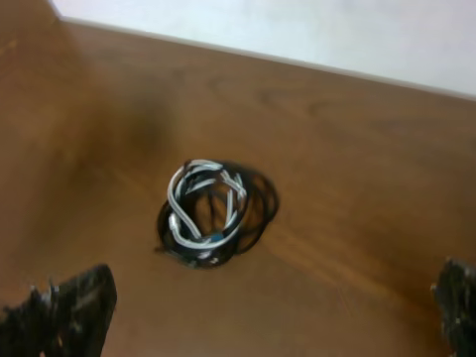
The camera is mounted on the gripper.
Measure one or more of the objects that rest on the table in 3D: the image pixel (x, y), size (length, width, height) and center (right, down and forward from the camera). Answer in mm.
1. black and white cable: [242, 201]; [140, 134, 43]; [-24, 35, 400] mm

